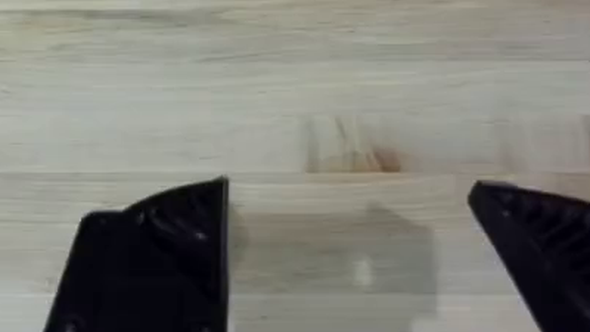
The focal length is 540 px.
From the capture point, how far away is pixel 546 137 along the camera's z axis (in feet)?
1.468

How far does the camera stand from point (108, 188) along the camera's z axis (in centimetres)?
40.5

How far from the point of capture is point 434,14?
456 mm

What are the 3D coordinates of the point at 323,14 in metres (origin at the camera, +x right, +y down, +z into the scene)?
(0.023, -0.126, 0.447)

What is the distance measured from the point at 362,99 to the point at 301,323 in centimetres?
18.0

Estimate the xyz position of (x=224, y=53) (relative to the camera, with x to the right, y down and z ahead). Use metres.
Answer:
(-0.057, -0.092, 0.433)

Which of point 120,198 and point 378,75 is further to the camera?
point 378,75

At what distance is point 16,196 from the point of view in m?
0.397

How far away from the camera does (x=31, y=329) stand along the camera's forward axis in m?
0.383

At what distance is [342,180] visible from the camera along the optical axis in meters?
0.425

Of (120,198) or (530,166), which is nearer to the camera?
(120,198)

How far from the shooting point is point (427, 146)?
0.436 m

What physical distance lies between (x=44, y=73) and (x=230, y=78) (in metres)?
0.152

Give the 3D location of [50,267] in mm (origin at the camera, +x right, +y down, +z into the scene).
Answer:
(-185, 77, 391)

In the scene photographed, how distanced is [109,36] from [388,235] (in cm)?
27.4

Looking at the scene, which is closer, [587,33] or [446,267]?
[446,267]

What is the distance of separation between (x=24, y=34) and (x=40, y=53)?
0.073ft

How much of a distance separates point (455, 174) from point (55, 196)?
12.25 inches

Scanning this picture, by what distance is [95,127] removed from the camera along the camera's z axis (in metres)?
0.412

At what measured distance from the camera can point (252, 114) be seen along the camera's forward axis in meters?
0.427

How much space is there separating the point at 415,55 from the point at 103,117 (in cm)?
25.6

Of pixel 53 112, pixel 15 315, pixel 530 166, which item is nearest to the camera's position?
pixel 15 315

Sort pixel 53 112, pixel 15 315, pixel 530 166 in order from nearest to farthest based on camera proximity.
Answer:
pixel 15 315
pixel 53 112
pixel 530 166
